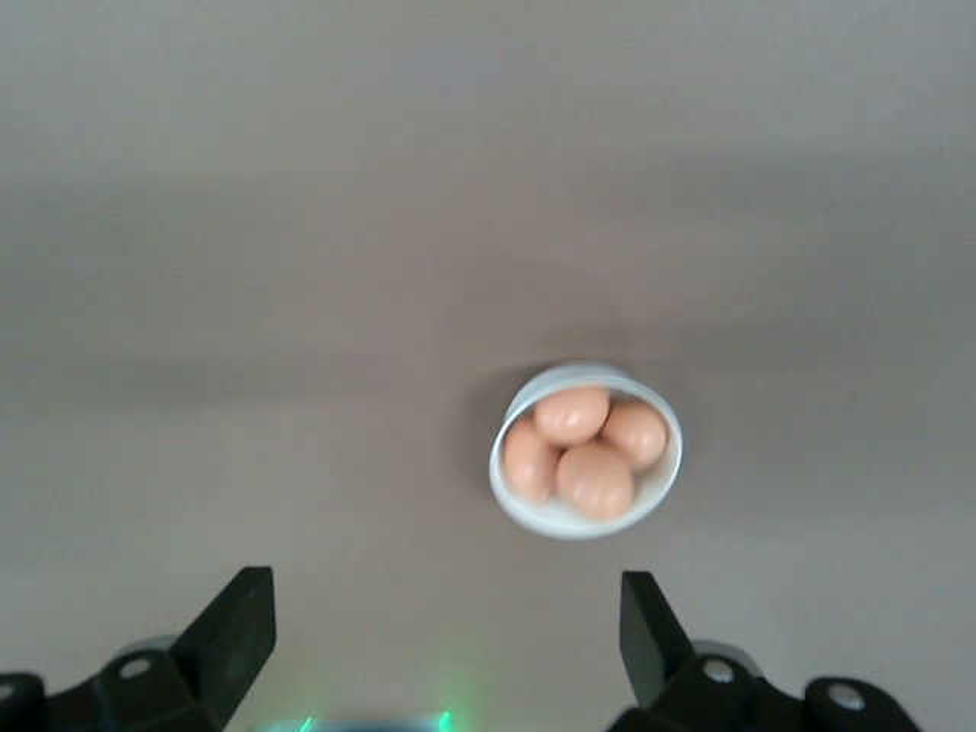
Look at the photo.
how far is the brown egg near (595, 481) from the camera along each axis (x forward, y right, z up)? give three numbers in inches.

(13.5, 2.4, -2.6)

